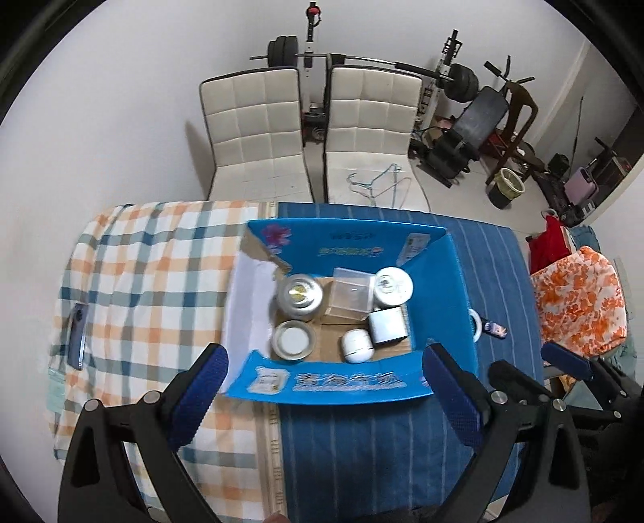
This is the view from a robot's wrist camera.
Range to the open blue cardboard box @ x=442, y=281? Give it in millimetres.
roughly 363 mm
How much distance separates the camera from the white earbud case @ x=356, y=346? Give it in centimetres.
roughly 37.3 cm
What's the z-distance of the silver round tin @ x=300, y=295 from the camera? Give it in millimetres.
roughly 364 mm
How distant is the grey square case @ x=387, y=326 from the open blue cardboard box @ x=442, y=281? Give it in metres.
roughly 0.115 m
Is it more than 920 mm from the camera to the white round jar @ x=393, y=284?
no
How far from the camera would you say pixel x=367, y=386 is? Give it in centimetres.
roughly 30.4 cm
